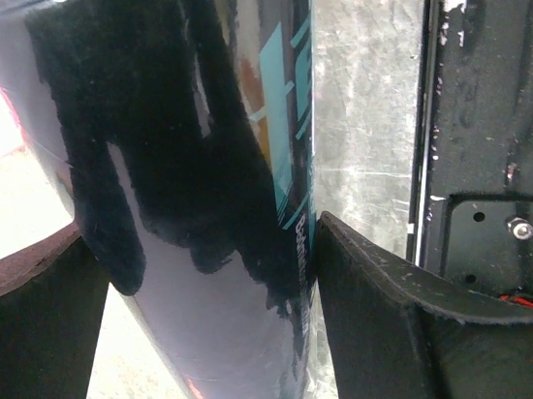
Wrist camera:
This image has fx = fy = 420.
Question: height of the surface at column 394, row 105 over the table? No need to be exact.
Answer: It's 0 mm up.

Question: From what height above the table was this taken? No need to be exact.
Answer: It's 252 mm up.

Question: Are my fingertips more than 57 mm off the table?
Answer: yes

